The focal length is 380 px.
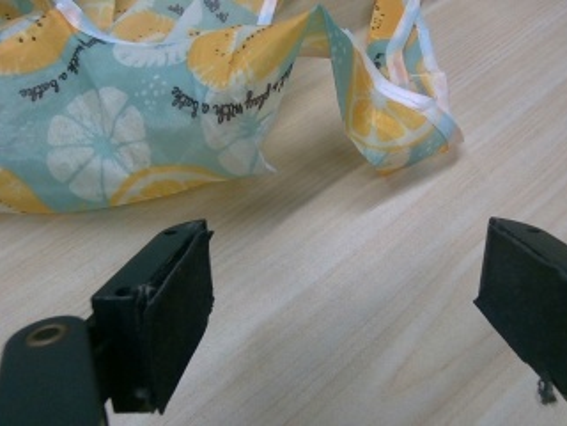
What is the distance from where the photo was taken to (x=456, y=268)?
0.13 metres

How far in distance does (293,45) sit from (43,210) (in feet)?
0.36

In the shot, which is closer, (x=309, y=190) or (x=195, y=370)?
(x=195, y=370)

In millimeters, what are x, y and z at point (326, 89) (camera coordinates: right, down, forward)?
(21, -60, 185)

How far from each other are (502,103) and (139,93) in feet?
0.52

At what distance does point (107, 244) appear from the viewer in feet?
0.49

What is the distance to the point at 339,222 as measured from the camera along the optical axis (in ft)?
0.48

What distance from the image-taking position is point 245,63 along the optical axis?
115 mm

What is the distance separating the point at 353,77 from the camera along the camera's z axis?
13.0 centimetres

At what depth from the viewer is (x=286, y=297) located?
13.3 cm

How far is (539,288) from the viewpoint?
0.231ft

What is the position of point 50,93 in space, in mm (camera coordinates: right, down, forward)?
(-83, -43, 143)

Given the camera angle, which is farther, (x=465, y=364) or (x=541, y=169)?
(x=541, y=169)

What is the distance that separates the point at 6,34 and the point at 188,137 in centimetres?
9.1

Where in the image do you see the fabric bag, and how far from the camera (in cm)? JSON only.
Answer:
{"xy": [121, 116], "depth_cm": 13.4}

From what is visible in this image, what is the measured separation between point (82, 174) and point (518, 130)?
179 millimetres

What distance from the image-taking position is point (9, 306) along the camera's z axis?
0.14 meters

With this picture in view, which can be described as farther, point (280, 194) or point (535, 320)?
point (280, 194)
